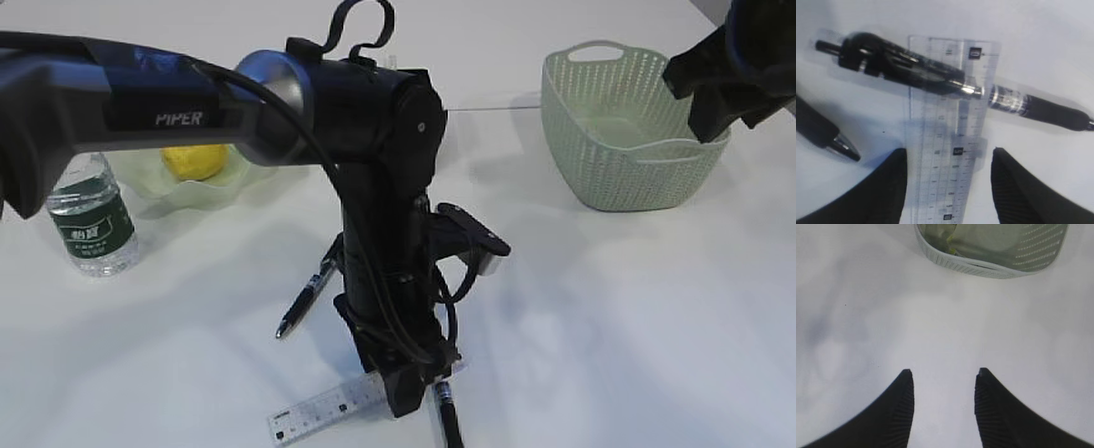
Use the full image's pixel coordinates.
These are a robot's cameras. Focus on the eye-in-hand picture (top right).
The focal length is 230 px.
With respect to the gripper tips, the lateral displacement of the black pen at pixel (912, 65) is 15 mm left.
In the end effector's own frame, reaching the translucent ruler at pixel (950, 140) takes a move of 0 mm right, 14 mm up and 2 mm forward.
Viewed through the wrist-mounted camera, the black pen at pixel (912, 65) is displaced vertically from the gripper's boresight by 54 mm up.
